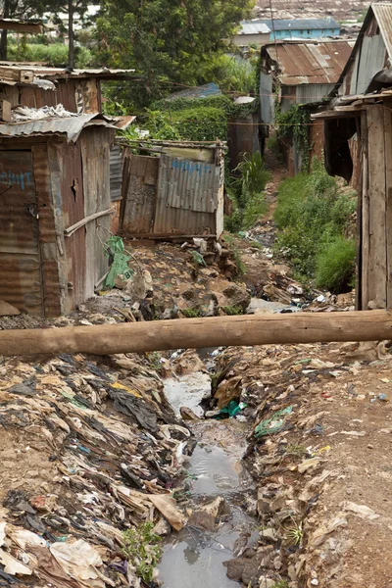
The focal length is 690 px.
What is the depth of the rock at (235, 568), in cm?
525.0
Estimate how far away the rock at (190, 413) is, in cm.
790.2
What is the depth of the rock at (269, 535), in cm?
541.4
